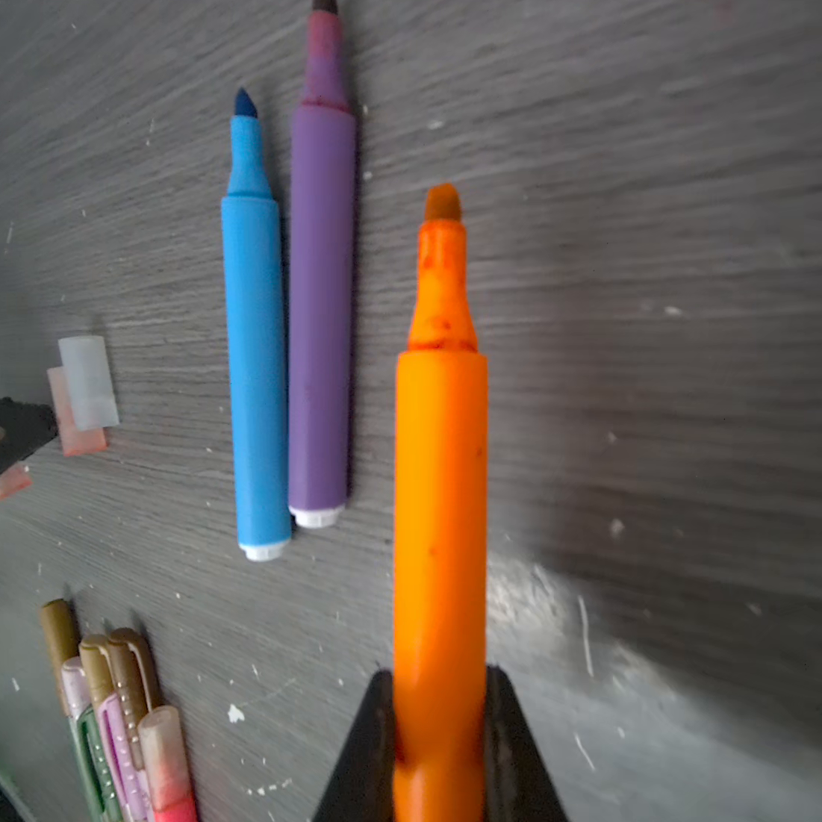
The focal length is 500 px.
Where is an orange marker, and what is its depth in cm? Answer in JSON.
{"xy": [442, 380], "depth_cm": 7.7}
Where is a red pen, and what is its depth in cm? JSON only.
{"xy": [163, 747], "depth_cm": 21.2}
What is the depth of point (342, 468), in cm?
13.4
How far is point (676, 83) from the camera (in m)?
0.09
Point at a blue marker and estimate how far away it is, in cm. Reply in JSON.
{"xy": [248, 206], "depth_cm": 13.1}
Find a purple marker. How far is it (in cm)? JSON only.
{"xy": [322, 125], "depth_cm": 11.3}
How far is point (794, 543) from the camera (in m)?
0.09
